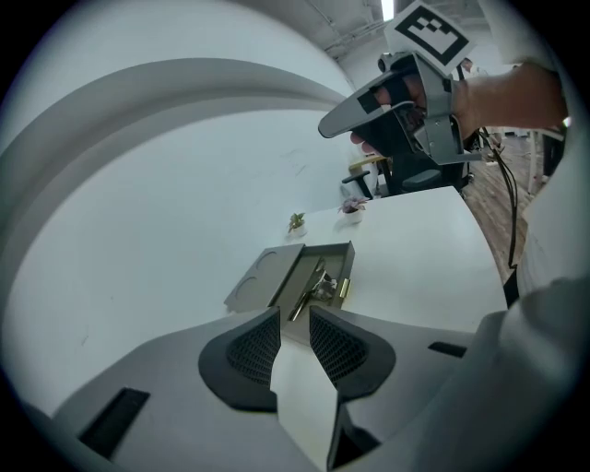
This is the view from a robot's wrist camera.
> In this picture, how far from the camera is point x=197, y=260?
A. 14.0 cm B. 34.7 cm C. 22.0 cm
B
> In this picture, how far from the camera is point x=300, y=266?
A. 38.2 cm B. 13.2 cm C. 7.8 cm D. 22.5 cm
A
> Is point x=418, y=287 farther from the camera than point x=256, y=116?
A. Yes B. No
B
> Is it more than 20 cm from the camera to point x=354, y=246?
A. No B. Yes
B
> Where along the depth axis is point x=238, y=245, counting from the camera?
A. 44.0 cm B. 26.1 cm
A
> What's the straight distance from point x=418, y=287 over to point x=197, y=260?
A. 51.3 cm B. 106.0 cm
A
